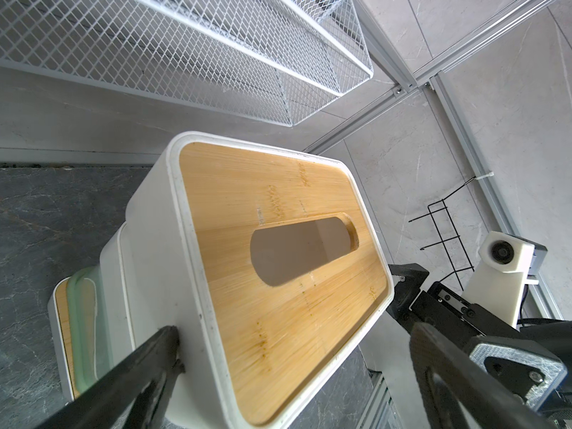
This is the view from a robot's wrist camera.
- the spot at pixel <496, 294> z distance from camera: 22.4 cm
- the spot at pixel <40, 320> depth from viewpoint: 32.2 cm
- distance from camera to the spot at pixel <92, 131>: 39.0 cm
- farther one between the spot at pixel <100, 129> and the spot at pixel <404, 401>: the spot at pixel <404, 401>
- the spot at pixel <172, 321> depth estimate: 10.8 cm
- depth at the spot at pixel <44, 250>: 34.3 cm
